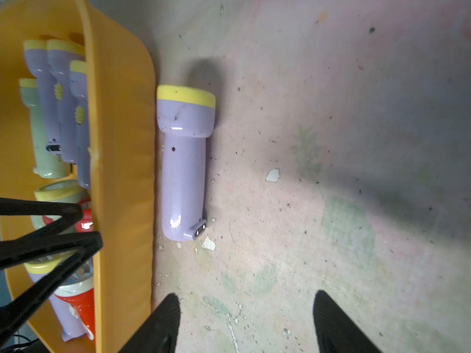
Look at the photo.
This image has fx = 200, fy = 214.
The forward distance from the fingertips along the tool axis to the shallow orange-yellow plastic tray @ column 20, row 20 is 0.168 metres.
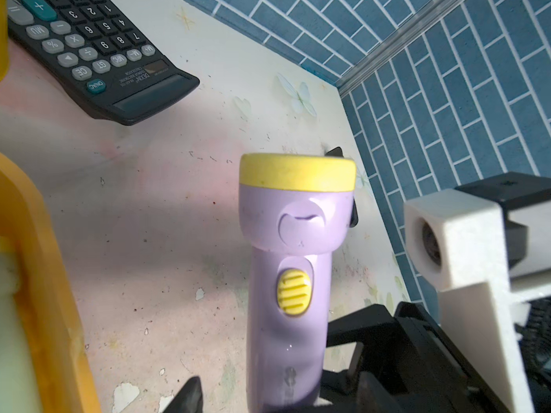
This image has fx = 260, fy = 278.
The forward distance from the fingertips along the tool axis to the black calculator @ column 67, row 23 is 0.233 metres.
